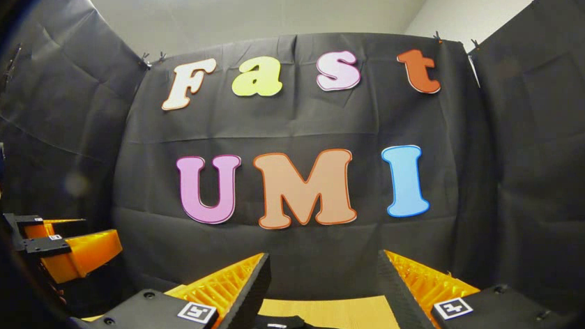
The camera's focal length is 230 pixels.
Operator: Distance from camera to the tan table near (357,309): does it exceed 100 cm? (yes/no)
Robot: No.
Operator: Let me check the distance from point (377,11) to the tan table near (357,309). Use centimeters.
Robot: About 288.9 cm.
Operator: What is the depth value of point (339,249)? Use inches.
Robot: Depth: 29.1 in.
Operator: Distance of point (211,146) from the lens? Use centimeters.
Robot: Estimated at 89.5 cm.
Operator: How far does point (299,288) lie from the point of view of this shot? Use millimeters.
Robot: I'd say 727 mm.
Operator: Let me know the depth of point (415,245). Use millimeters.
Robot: 689 mm, roughly.
